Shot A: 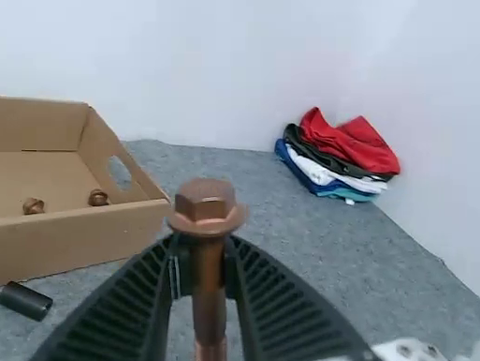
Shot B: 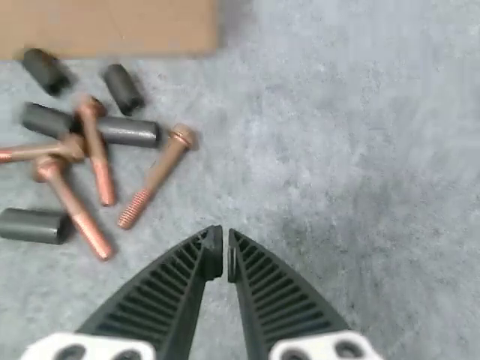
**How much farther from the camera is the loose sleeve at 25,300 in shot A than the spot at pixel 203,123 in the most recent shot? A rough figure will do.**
0.07 metres

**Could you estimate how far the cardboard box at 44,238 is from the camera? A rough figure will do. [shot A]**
roughly 0.32 metres

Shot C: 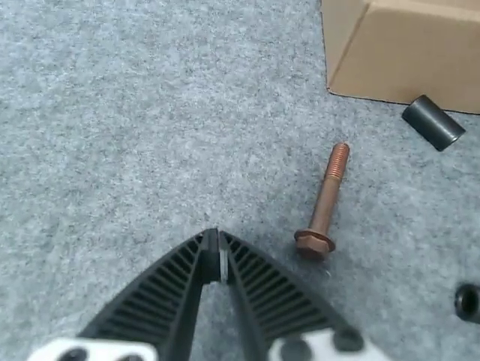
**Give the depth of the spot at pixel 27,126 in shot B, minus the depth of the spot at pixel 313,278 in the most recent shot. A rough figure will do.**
0.05 metres

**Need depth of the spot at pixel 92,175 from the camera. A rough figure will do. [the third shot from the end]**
roughly 0.49 metres

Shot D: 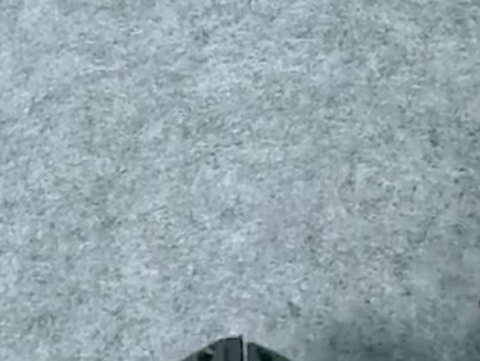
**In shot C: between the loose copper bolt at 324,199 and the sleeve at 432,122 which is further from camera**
the sleeve

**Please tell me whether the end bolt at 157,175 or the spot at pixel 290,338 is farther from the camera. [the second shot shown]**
the end bolt at 157,175

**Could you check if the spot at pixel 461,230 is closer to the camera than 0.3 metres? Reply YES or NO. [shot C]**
YES

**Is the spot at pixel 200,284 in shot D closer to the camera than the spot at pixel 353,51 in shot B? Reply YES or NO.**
YES

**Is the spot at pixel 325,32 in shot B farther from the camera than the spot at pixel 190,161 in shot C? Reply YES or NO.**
YES

